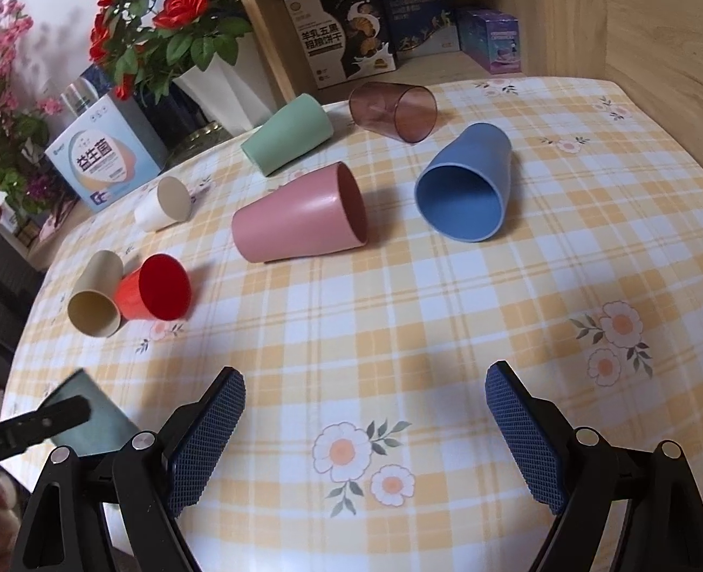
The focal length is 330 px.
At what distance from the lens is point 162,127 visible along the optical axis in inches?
25.11

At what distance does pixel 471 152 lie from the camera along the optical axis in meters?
0.219

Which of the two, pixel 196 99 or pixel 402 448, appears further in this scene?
pixel 196 99

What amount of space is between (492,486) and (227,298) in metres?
0.260

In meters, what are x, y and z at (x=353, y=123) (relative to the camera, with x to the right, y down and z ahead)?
(0.002, -0.223, 0.423)

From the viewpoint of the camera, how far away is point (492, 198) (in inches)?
10.09

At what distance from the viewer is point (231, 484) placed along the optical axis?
0.192 metres

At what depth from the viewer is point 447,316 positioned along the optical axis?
224mm

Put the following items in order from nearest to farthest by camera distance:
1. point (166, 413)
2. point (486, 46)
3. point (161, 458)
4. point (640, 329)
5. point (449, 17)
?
point (161, 458) → point (640, 329) → point (166, 413) → point (486, 46) → point (449, 17)

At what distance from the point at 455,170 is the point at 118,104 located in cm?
65.7

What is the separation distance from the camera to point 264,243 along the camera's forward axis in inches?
10.50

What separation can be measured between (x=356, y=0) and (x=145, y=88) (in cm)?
40.9

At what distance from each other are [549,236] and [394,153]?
0.197 metres

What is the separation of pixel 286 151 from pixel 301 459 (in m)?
0.331

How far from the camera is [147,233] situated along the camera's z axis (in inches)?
16.68

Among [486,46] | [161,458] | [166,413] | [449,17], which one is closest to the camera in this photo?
[161,458]

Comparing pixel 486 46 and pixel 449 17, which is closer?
pixel 486 46

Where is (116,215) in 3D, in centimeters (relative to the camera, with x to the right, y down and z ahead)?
(-46.0, -13.6, 52.3)

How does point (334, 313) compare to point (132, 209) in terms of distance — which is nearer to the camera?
point (334, 313)

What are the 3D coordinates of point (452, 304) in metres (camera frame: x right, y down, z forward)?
(0.071, 0.013, 0.229)

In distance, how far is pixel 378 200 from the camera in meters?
0.313

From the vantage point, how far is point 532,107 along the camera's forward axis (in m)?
0.353

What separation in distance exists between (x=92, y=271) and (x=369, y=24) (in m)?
0.624
